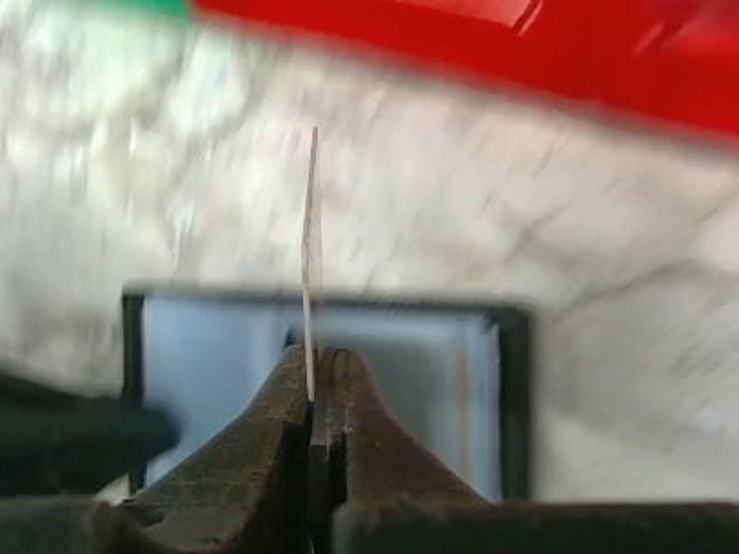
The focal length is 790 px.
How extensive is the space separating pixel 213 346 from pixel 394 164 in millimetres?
90

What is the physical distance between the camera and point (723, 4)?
0.190m

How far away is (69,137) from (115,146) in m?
0.024

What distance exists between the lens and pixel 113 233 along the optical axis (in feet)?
0.959

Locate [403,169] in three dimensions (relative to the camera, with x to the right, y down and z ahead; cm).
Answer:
(1.0, -3.2, 23.4)

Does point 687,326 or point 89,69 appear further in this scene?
point 89,69

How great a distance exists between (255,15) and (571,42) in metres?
0.091

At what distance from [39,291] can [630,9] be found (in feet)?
0.809

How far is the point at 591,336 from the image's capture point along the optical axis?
21.2 cm

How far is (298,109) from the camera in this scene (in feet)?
0.819

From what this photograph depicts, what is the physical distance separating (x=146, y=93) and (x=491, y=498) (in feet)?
0.593

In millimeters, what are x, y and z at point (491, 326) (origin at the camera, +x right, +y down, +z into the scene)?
(34, 14, 222)

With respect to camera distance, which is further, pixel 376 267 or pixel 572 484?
pixel 376 267

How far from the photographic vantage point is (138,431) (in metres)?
0.263

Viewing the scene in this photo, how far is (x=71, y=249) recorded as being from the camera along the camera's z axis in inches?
11.95

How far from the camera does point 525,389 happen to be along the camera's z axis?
8.70 inches

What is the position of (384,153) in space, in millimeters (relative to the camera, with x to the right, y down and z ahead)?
(4, -37, 237)

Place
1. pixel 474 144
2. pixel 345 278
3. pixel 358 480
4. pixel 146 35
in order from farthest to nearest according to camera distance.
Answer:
pixel 146 35
pixel 345 278
pixel 474 144
pixel 358 480

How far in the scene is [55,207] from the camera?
306 millimetres

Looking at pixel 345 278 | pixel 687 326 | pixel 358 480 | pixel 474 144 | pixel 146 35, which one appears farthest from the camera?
pixel 146 35

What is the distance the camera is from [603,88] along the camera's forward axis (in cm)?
17.8

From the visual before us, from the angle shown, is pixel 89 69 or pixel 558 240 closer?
pixel 558 240

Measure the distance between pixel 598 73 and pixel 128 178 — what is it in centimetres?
17.8
